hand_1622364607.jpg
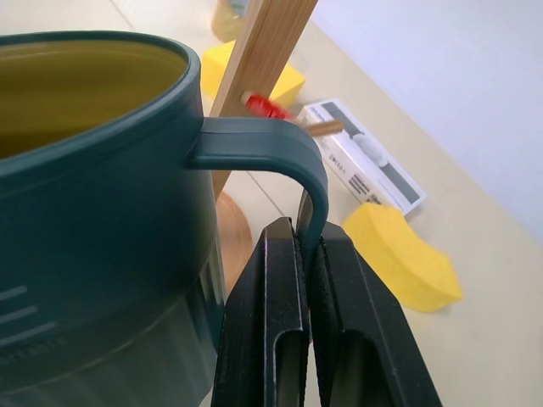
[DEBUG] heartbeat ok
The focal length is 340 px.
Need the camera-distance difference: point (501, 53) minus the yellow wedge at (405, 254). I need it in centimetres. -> roughly 16.9 cm
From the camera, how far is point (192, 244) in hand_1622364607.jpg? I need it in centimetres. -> roughly 7.9 cm
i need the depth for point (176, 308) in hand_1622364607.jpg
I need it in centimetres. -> roughly 8.5 cm
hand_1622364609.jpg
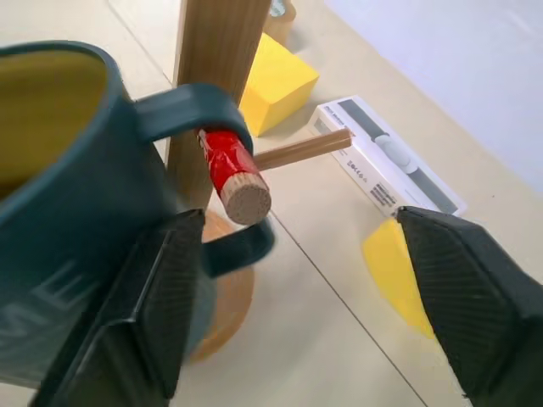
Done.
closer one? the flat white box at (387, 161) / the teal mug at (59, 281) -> the teal mug
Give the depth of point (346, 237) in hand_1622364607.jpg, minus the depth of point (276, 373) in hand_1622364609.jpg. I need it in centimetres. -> -15.8 cm
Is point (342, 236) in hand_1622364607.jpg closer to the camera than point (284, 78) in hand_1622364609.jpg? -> yes
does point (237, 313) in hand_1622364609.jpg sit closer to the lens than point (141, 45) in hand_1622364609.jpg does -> yes
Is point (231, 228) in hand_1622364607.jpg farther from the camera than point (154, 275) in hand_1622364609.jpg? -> yes
